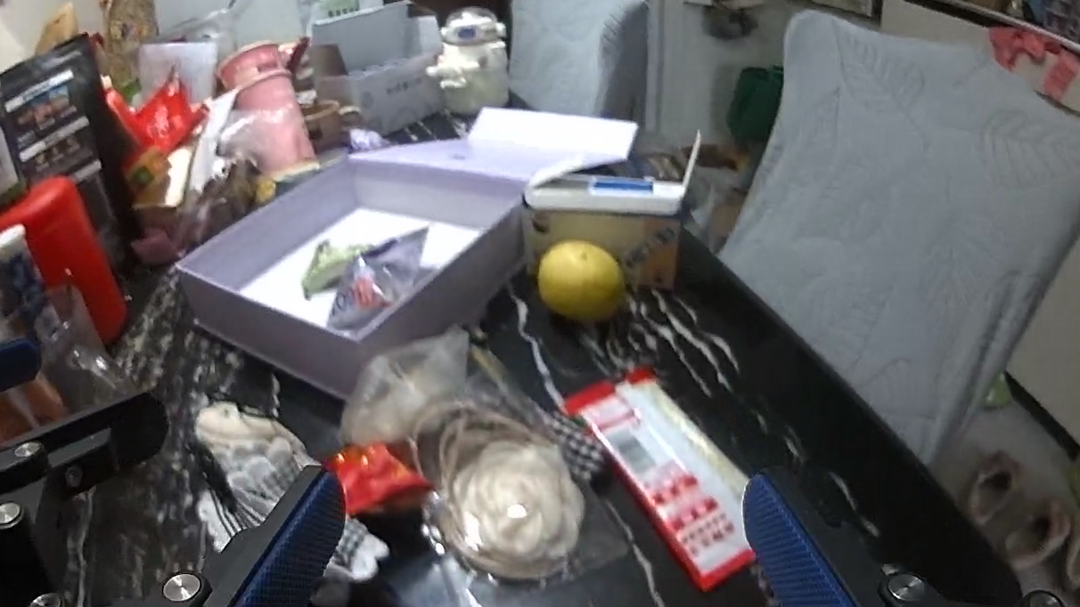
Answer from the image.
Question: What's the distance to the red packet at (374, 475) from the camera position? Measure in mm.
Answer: About 237 mm from the camera.

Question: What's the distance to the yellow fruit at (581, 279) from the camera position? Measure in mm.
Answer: About 349 mm from the camera.

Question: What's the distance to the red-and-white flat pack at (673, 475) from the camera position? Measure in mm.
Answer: About 265 mm from the camera.

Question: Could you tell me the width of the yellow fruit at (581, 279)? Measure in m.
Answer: I'd say 0.059 m.

